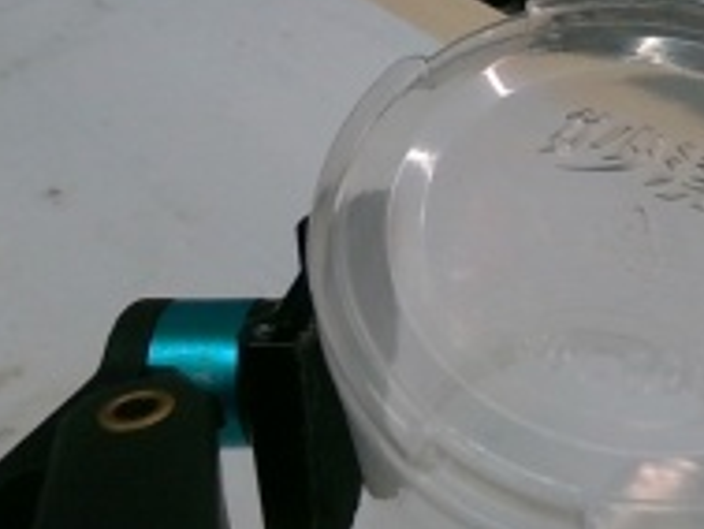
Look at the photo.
The spot at (322, 106) is farther from the camera than the spot at (188, 419) by 44.3 cm.
From the look of it, the spot at (139, 188) is 48.8 cm from the camera.
In this image, the depth of the spot at (154, 214) is roughly 47.6 cm.
